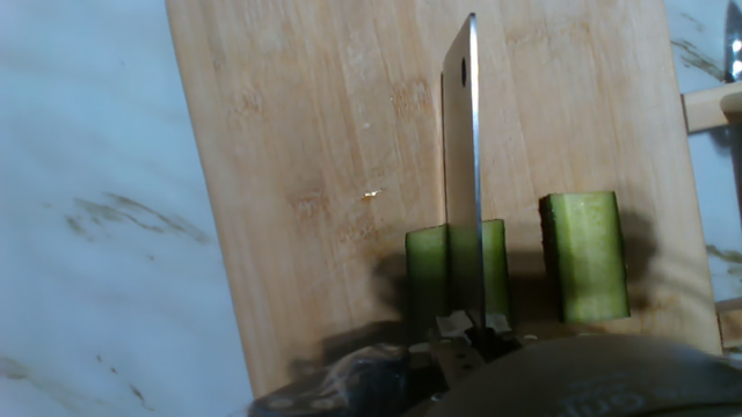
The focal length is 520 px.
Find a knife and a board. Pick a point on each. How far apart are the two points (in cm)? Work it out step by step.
Knife: at (463, 174), depth ≈ 18.1 cm
Board: at (313, 174), depth ≈ 25.8 cm
Difference in the image plane ≈ 6.2 cm
Depth difference = 25.8 − 18.1 = 7.7 cm
Distance = √(difference in the image plane² + depth difference²) = √(6.2² + 7.7²) = 9.9 cm
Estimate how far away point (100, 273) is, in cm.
27.9
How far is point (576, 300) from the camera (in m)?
0.241
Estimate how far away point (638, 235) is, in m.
0.259
